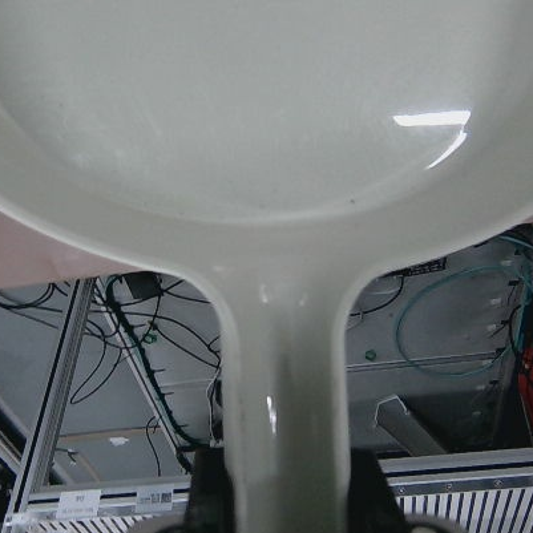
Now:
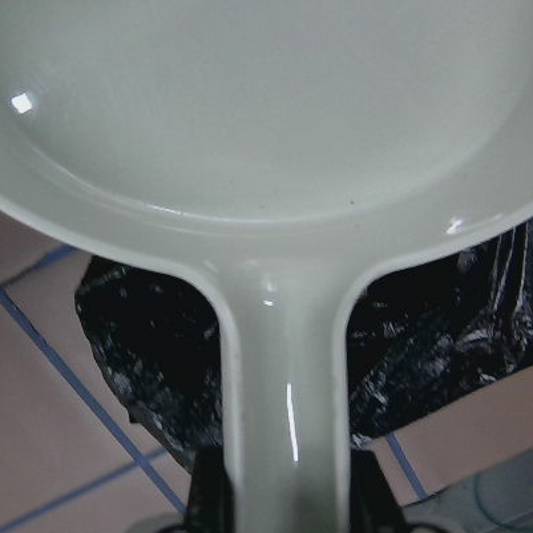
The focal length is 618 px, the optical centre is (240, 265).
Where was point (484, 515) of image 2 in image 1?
[397, 347]
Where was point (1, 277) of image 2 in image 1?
out of view
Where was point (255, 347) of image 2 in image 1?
moved
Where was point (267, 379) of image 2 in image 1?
moved
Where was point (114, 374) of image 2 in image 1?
out of view
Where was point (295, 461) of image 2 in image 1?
moved
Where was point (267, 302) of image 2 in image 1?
moved
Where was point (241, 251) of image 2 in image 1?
moved
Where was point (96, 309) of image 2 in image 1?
out of view
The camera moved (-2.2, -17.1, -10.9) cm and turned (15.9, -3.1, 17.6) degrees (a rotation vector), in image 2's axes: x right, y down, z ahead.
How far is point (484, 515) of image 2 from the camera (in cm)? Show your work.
In image 1: (397, 347)
Lens distortion: small
With the camera's turn undone = (397, 347) rotated by (-15.9, 3.1, -17.6) degrees = (492, 470)
Disparity in y = 470 - 515 = -45 px
Pixels from centre = 470 - 265 = 205 px
Depth = (focal length · move down - pixels from centre · move ahead) / disparity = (618 · (-17.1) - 205 · (-10.9)) / (-45) = (-10567.8 - (-2234.5)) / (-45) = -8333.3 / (-45) = 185.2 cm
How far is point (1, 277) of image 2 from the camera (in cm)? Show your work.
In image 1: out of view, so can't triangulate
Depth ≈ 52.1 cm
